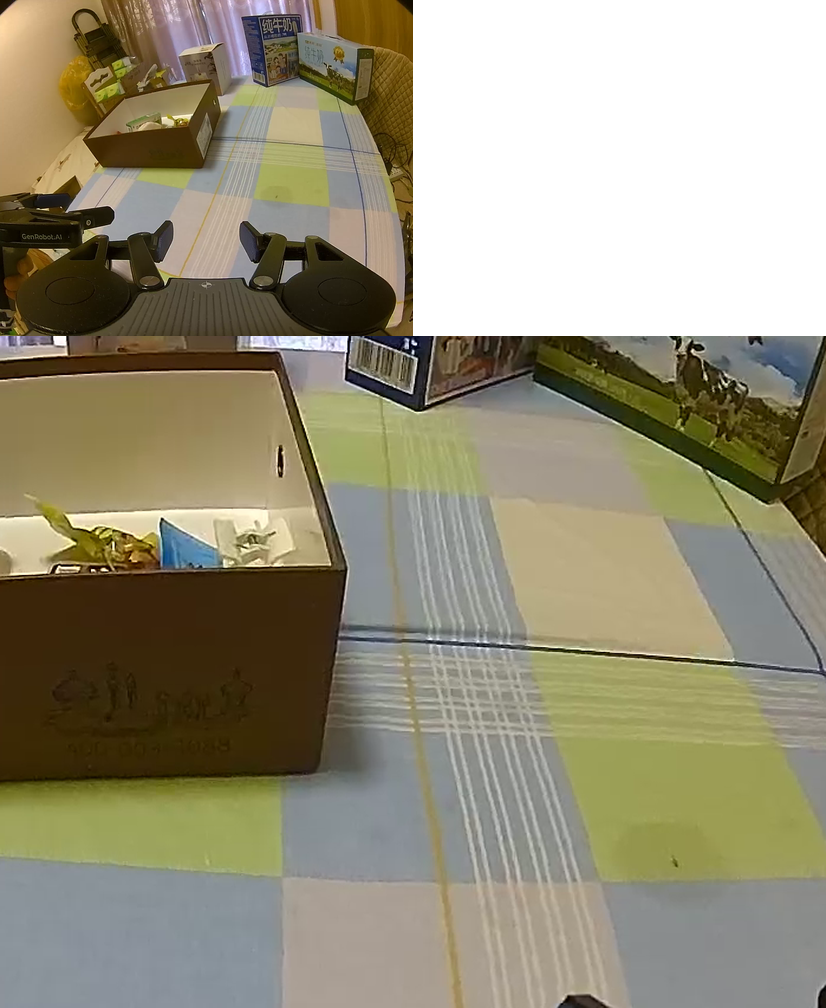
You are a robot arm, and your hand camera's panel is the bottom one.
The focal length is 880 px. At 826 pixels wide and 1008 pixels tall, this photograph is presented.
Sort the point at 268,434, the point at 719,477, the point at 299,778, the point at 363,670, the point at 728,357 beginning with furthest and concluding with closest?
the point at 719,477, the point at 728,357, the point at 268,434, the point at 363,670, the point at 299,778

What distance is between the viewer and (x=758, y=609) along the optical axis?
0.59 meters

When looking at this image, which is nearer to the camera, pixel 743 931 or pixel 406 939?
pixel 406 939

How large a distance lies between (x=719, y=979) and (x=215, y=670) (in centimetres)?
25.2

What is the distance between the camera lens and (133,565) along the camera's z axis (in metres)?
0.46

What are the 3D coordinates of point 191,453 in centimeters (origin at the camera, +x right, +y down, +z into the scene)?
(-13.6, -14.1, 53.6)

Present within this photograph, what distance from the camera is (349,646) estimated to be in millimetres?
484

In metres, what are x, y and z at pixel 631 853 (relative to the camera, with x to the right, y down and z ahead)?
(0.104, 0.082, 0.401)

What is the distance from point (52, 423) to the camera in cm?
49.6

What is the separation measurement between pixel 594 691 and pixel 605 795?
7.9 cm

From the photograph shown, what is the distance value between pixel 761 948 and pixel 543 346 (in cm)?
63.0

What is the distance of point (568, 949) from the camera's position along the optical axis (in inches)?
13.86

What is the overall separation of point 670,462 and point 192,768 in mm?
544

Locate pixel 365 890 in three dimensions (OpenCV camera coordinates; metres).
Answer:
(-0.019, 0.090, 0.360)

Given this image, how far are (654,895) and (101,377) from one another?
0.42 meters

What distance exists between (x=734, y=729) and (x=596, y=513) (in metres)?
0.23

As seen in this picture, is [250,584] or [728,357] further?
[728,357]

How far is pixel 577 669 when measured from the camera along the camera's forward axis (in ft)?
1.65

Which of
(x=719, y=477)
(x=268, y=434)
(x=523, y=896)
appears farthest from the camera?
(x=719, y=477)

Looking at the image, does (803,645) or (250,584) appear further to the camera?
(803,645)

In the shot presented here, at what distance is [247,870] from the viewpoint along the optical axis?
14.02 inches

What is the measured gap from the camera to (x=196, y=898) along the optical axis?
34.1 cm

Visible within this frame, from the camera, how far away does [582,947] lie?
1.164 feet
